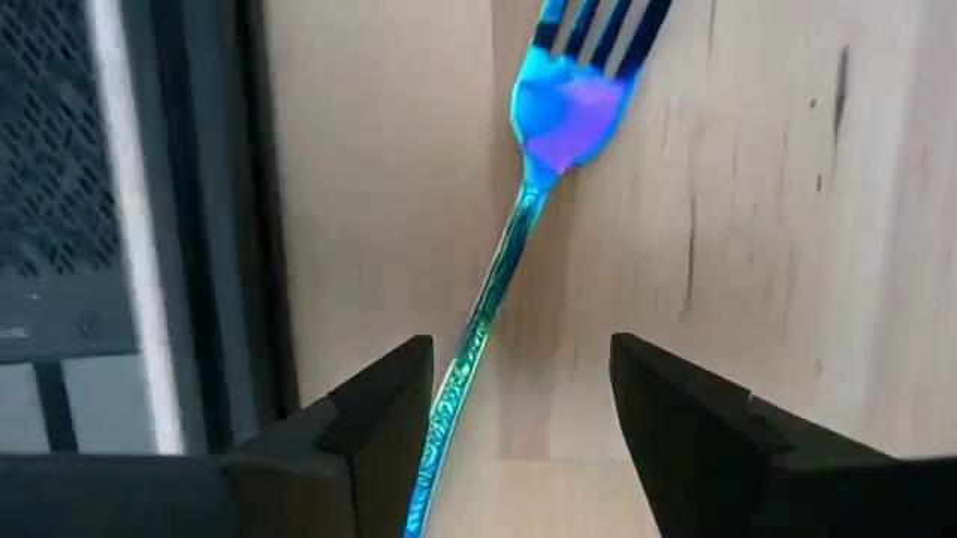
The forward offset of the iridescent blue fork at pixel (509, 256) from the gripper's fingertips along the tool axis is 9 mm.
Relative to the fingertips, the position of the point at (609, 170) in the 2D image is higher.
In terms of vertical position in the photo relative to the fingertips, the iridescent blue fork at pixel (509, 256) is further up.
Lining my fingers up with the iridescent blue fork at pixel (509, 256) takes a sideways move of 4 mm left.
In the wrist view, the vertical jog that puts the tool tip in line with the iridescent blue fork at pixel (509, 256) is 21 mm up.
